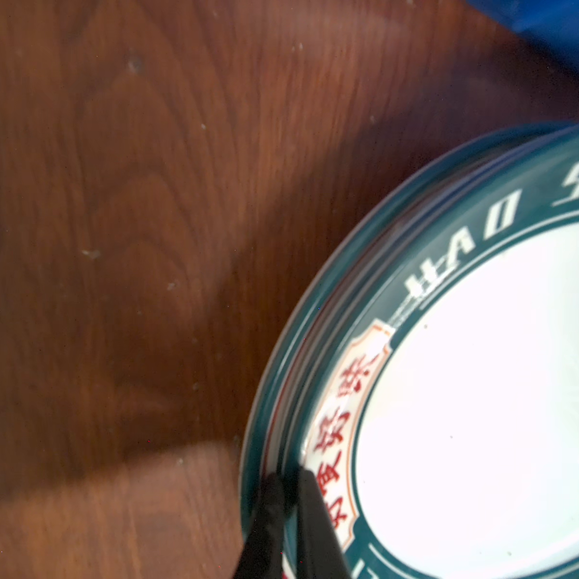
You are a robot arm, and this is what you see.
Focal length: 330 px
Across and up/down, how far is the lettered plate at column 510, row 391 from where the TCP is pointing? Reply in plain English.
About 7.9 cm right and 0.9 cm up.
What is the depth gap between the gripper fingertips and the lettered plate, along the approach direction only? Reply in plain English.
I'd say 2.8 cm.
